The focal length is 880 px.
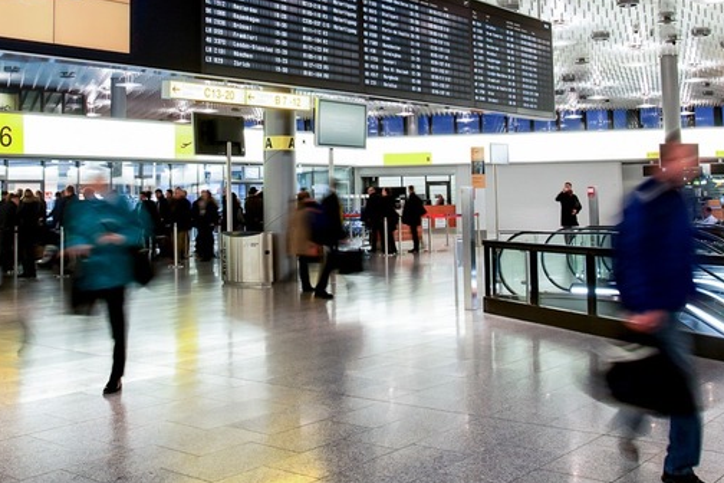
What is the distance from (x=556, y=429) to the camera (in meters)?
6.05

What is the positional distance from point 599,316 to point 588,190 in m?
23.8

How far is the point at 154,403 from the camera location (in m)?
6.58

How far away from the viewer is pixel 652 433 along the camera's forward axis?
599cm

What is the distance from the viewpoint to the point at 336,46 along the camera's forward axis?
948 centimetres

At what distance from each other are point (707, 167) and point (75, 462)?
3170 cm

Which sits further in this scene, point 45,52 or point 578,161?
point 578,161

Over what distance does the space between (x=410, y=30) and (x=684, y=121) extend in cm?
2820

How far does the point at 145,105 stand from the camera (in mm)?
29599

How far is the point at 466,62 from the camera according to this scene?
38.2ft

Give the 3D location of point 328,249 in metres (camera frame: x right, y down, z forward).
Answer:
(-0.56, 0.09, 13.58)

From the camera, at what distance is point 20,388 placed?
275 inches

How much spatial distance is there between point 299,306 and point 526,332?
3482 millimetres

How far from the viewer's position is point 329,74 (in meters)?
9.42

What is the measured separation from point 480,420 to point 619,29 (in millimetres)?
14486

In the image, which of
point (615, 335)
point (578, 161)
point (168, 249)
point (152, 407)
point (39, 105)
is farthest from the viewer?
point (578, 161)

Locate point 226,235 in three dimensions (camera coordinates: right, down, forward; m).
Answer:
(-2.52, -0.14, 15.98)

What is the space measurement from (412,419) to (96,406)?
2289mm

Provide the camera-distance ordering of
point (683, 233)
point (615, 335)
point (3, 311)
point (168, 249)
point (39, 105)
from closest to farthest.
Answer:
point (683, 233)
point (615, 335)
point (3, 311)
point (168, 249)
point (39, 105)

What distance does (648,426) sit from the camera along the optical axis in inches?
236

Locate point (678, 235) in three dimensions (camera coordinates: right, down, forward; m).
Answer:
(1.57, -0.06, 4.75)

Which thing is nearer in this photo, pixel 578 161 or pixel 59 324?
pixel 59 324

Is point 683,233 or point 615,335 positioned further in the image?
point 615,335
